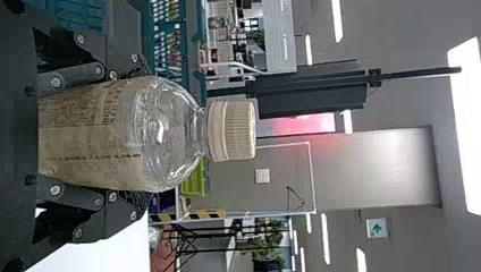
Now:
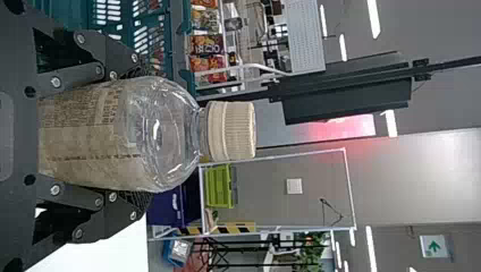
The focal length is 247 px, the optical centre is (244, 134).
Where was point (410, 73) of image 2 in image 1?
[366, 79]
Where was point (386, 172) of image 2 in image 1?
[342, 164]
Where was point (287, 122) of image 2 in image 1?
[260, 117]
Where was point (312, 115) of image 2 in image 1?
[283, 111]
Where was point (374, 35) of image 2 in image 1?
[337, 39]
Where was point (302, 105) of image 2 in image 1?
[275, 102]
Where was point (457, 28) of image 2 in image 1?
[404, 43]
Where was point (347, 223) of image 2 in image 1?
[308, 209]
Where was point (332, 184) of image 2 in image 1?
[297, 174]
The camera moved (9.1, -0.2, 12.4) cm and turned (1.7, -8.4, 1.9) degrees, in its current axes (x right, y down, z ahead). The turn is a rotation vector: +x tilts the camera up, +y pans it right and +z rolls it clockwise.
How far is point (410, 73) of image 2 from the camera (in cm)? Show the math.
In image 1: (366, 79)
Lens distortion: small
Corrected for the turn = (366, 79) rotated by (-1.7, 8.4, -1.9) degrees = (412, 77)
Shift in y = 77 - 73 = 4 px, too small to triangulate
Depth ≈ 126.3 cm
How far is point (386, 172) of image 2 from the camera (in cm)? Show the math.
In image 1: (342, 164)
Lens distortion: small
Corrected for the turn = (342, 164) rotated by (-1.7, 8.4, -1.9) degrees = (389, 170)
Shift in x = 389 - 386 = 3 px, too small to triangulate
Depth ≈ 192.5 cm
